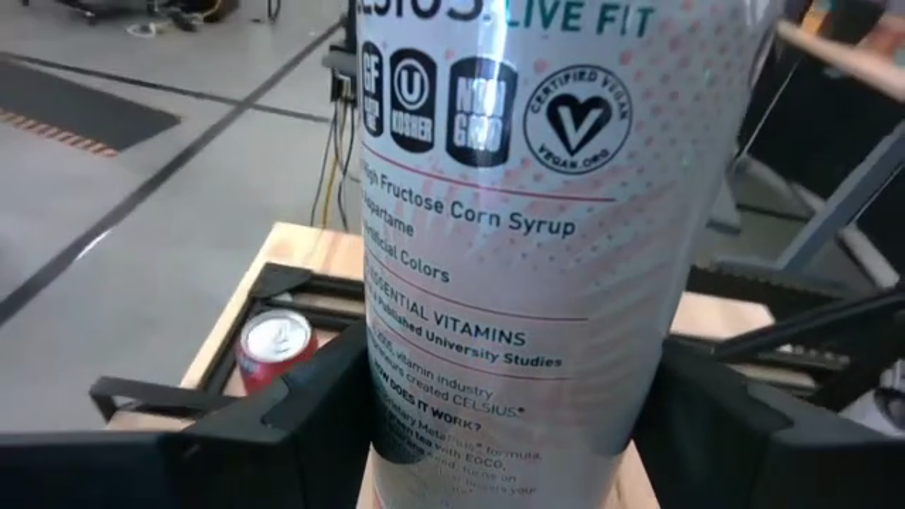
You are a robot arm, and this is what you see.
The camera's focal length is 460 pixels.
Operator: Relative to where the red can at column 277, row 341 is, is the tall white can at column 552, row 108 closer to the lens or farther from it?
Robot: Closer.
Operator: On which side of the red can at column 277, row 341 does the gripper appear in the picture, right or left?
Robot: Right.
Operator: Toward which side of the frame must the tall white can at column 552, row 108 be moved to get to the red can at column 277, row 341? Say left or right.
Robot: Left.
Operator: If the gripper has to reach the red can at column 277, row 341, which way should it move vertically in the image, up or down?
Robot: Down.
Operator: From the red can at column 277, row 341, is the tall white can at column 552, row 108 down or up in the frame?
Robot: Up.
